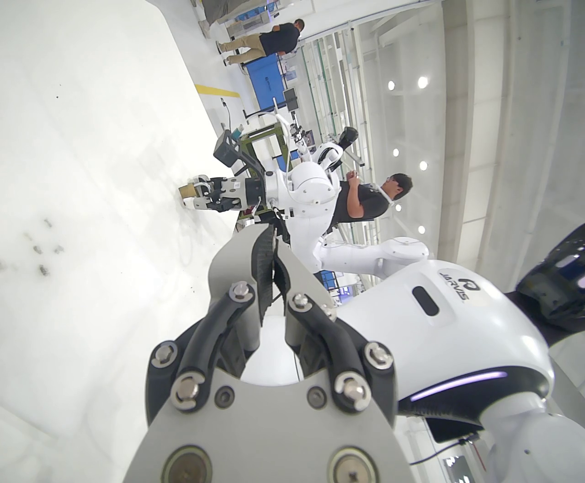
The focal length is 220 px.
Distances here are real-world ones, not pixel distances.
### dist pixel [411, 57] to pixel [145, 227]?
About 5.27 metres.

### How far away from the viewer does pixel [485, 97] sit?
2.60 metres from the camera.

### Okay, pixel [210, 194] versus pixel [51, 141]: which one's closer to the camera?
That's pixel [51, 141].

